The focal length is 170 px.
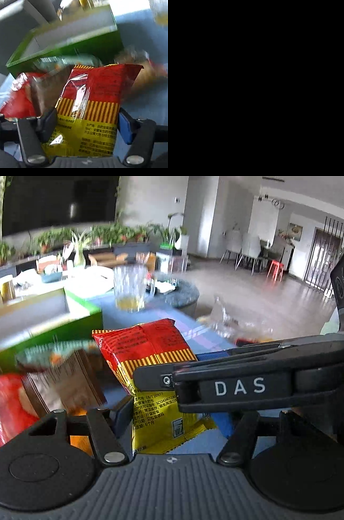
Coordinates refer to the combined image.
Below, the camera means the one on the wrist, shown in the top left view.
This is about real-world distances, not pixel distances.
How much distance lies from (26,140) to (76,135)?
5.6 cm

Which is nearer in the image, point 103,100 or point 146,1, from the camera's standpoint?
point 103,100

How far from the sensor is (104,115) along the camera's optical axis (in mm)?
125

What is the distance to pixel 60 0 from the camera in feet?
3.072

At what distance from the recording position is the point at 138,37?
1.248ft

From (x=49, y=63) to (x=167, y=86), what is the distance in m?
0.203

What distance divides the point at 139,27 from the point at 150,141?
0.405 meters

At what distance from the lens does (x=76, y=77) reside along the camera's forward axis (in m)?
0.154

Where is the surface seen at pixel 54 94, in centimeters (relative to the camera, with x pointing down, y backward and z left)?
(1.6, -25.7, 4.5)

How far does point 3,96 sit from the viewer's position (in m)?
0.420

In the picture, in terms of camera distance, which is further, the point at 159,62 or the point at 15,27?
the point at 15,27

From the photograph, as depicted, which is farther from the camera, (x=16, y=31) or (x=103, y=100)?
(x=16, y=31)

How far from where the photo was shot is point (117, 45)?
1.062 feet

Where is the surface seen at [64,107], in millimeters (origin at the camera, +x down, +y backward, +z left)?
(20, -140, 17)

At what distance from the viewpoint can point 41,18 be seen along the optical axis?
0.719 m

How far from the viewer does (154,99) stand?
23.7cm

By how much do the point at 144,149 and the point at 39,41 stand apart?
0.544m
